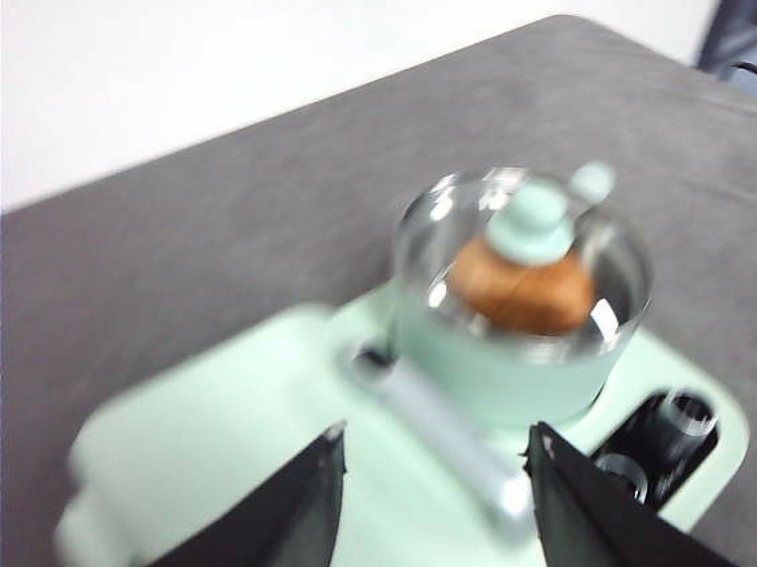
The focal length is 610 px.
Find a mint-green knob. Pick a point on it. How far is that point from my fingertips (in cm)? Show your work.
Where the fingertips would meet: at (443, 444), depth ≈ 12.3 cm
Mint-green knob: at (531, 231), depth ≈ 34.2 cm
Ahead = object depth - fingertip depth = 34.2 - 12.3 = 21.9 cm
Right of the fingertips ≈ 5.1 cm
Down from the fingertips ≈ -6.7 cm
Total distance = sqrt(ahead^2 + right^2 + down^2) = sqrt(21.9^2 + 5.1^2 + (-6.7)^2) = 23.5 cm
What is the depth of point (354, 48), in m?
0.726
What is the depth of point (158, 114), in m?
0.598
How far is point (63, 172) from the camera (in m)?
0.563
